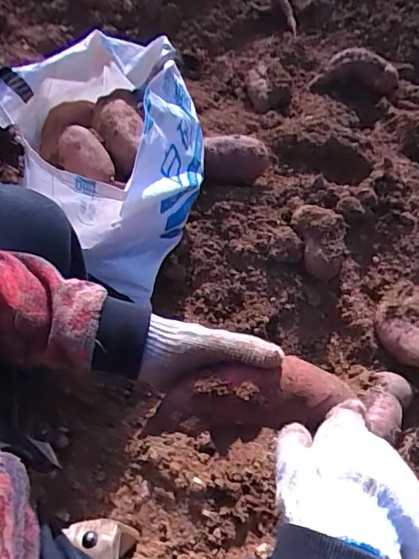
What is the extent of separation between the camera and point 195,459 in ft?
2.486

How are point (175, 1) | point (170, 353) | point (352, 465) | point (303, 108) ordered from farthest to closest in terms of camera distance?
point (175, 1) > point (303, 108) > point (170, 353) > point (352, 465)

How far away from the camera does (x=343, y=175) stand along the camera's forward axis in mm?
1052

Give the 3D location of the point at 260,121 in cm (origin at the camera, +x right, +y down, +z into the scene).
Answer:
(10.9, -34.2, 111.7)

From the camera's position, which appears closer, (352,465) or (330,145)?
(352,465)

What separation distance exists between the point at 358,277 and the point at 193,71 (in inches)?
18.51

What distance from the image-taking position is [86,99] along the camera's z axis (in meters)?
0.955

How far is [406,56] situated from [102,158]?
0.755 metres

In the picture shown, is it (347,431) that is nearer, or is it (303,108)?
(347,431)

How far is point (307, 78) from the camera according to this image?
3.807 ft

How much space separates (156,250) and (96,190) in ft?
0.785

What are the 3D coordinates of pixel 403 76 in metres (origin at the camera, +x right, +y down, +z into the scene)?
(0.438, -0.457, 1.177)

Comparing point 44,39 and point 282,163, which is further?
point 44,39

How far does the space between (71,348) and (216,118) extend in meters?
0.844

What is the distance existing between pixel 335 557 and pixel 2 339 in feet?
1.004

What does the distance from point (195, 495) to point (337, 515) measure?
470 mm

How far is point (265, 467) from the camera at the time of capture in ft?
2.513

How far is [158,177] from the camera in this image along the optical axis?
79.4 centimetres

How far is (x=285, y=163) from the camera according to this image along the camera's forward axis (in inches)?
42.01

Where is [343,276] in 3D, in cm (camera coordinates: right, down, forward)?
(24.2, -0.5, 93.7)

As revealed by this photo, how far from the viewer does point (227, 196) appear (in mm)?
983

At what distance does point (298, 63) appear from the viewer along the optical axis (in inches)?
46.67

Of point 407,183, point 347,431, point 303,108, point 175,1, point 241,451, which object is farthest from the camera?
point 175,1
